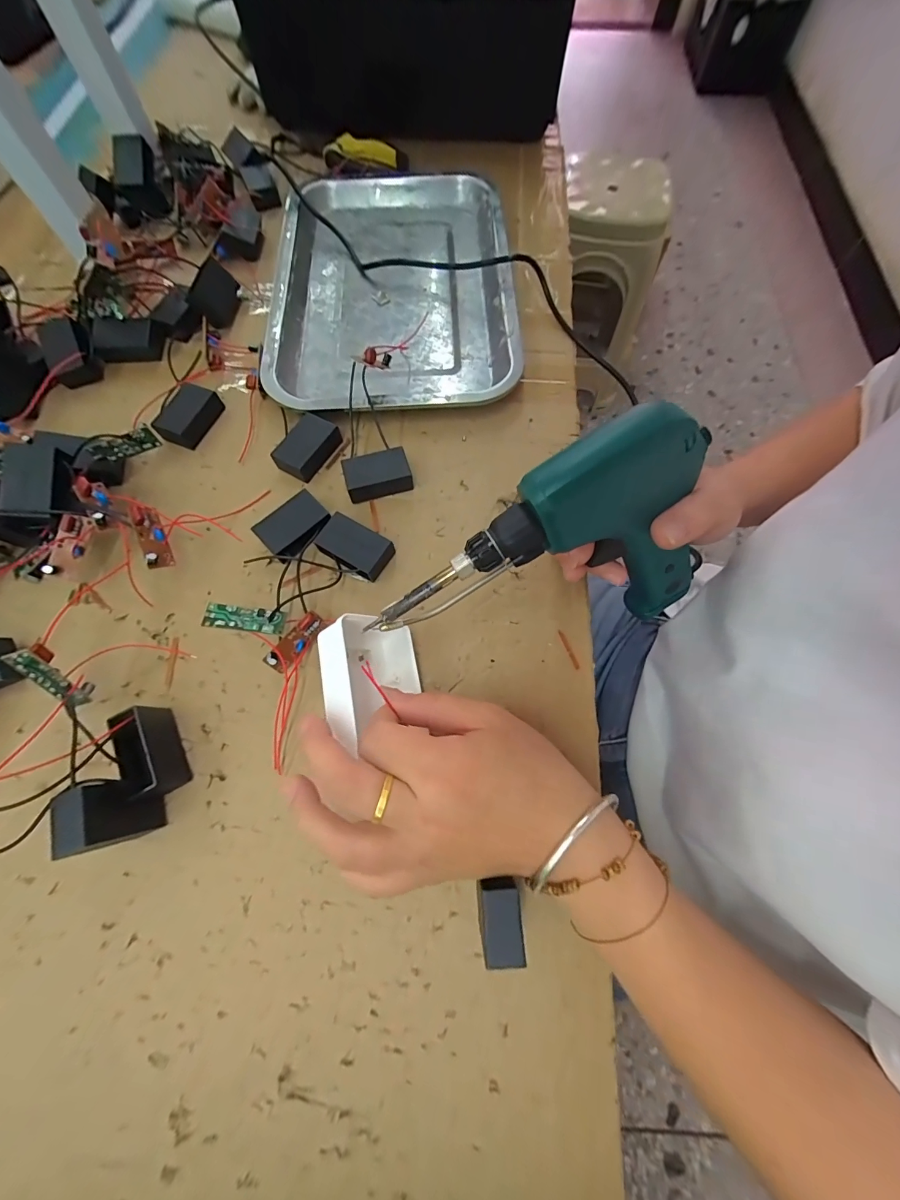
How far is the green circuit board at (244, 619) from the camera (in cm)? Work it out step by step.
Endpoints: (204, 614), (285, 623)
True size ≈ 4.8 cm
Size in the image = sqrt((285 - 204)^2 + (623 - 614)^2) = 81 px
Focal length ≈ 400 px
Depth = focal length * true size / size in the image = 400 * 4.8 / 81 = 23.7 cm
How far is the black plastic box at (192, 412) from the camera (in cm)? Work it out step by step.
Endpoints: (208, 388), (167, 442)
True size ≈ 5.3 cm
Size in the image = sqrt((208 - 167)^2 + (442 - 388)^2) = 68 px
Depth = focal length * true size / size in the image = 400 * 5.3 / 68 = 31.2 cm
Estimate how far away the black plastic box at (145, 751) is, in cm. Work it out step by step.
Endpoints: (134, 706), (163, 796)
True size ≈ 5.4 cm
Size in the image = sqrt((163 - 134)^2 + (796 - 706)^2) = 95 px
Depth = focal length * true size / size in the image = 400 * 5.4 / 95 = 22.7 cm
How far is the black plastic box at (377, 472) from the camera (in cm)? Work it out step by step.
Endpoints: (345, 483), (410, 466)
True size ≈ 5.0 cm
Size in the image = sqrt((410 - 345)^2 + (483 - 466)^2) = 67 px
Depth = focal length * true size / size in the image = 400 * 5.0 / 67 = 29.9 cm
